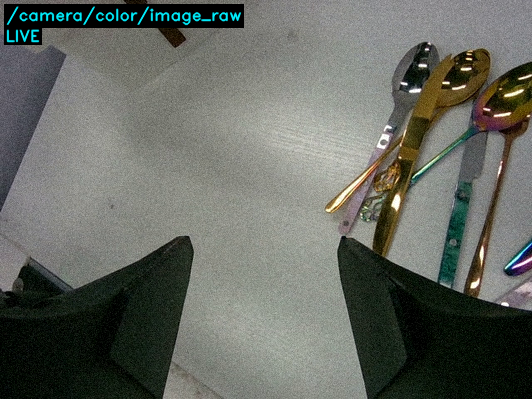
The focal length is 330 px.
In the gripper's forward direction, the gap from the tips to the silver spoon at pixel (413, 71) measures twenty-three centimetres.
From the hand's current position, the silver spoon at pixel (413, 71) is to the right.
